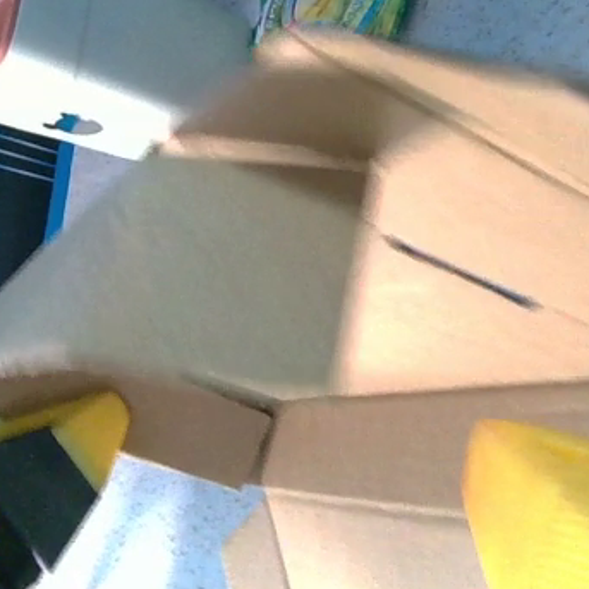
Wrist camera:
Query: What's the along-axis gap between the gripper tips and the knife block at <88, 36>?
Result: Around 391 millimetres forward.
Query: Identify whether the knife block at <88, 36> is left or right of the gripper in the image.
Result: I'd say left.
